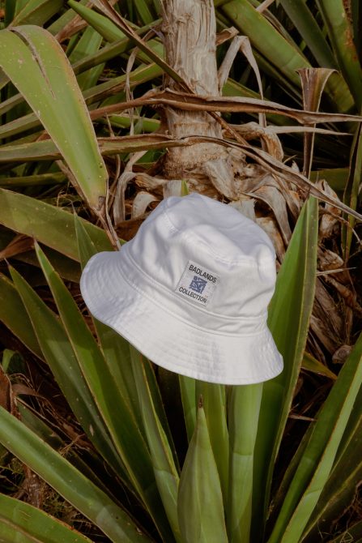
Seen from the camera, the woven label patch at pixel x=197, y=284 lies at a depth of 1.40 m.
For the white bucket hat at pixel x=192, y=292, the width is 0.26 m.
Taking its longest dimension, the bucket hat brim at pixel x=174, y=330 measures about 0.29 m.
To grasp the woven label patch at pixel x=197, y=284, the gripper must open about 0.06 m.
